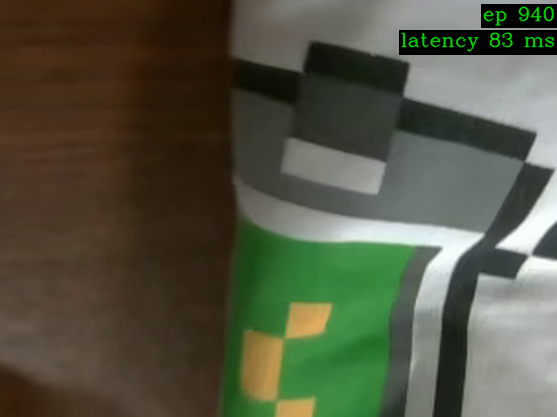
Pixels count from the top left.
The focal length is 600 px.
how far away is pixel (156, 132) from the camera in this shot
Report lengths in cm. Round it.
14 centimetres
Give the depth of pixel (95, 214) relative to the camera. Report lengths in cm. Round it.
15 centimetres
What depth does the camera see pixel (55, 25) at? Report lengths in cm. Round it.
13 centimetres
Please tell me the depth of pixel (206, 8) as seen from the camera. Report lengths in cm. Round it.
13 centimetres
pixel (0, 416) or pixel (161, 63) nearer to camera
Pixel (161, 63)
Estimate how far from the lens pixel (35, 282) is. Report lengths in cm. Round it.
16 centimetres
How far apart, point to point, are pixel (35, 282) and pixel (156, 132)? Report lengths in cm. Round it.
5 centimetres
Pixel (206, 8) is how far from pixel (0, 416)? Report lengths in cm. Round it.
13 centimetres
